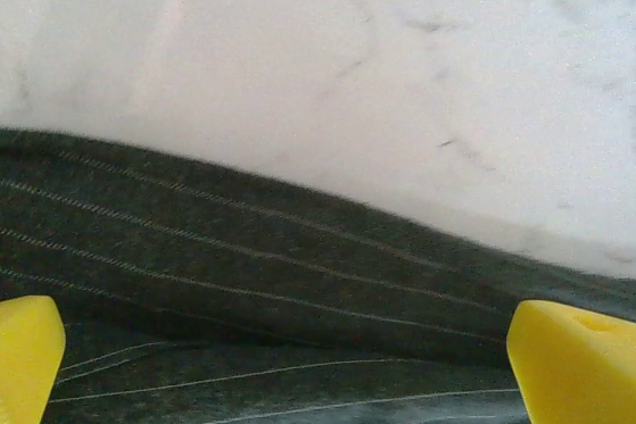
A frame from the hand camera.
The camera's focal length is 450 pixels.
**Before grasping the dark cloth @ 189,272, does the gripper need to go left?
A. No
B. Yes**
B

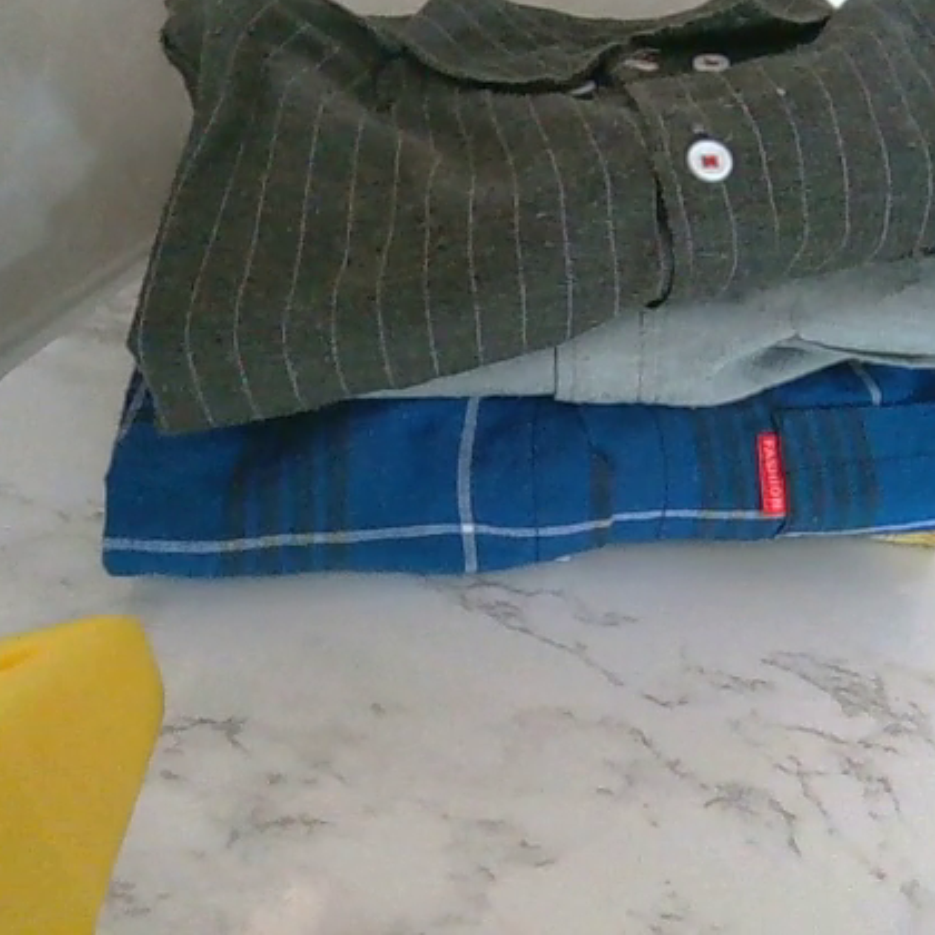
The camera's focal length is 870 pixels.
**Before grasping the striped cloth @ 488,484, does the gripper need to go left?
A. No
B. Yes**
B

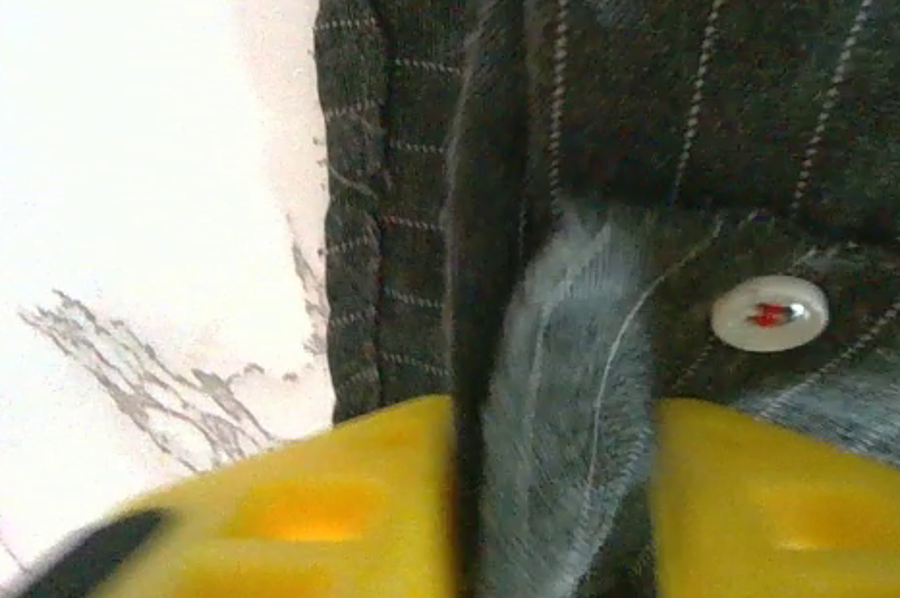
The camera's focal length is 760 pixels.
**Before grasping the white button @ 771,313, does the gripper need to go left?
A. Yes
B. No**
B

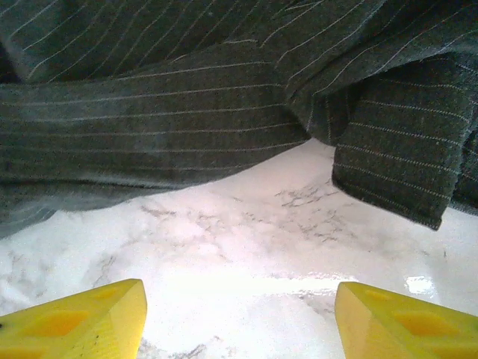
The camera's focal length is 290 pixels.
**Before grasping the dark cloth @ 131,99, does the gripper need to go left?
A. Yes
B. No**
A

